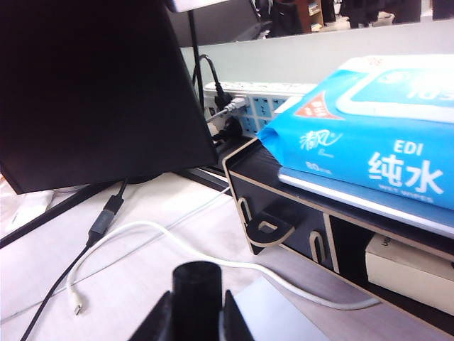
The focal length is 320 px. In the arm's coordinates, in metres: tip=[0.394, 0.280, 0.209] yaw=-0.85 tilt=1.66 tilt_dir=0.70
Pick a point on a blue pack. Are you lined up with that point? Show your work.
Blue pack: pixel (374, 127)
Spot straight below the gripper: (200, 295)
Gap right in the picture ≈ 0.089 m
Gap up in the picture ≈ 0.106 m
Picture right, in the arm's axes = (cos(yaw), sin(yaw)) = (cos(-0.85), sin(-0.85)) = (0.660, -0.751)
Picture up, in the arm's axes = (-sin(yaw), cos(yaw)) = (0.751, 0.660)
Move = gap right × picture right + gap up × picture up = 0.089 × (0.660, -0.751) + 0.106 × (0.751, 0.660) = (0.138, 0.003) m
Goal = tip + move = (0.394, 0.280) + (0.138, 0.003) = (0.532, 0.283) m
Length of the move = √(0.138² + 0.003²) = 0.138 m
Lined up (within 0.02 m)? 0.138 ≥ 0.02, so no
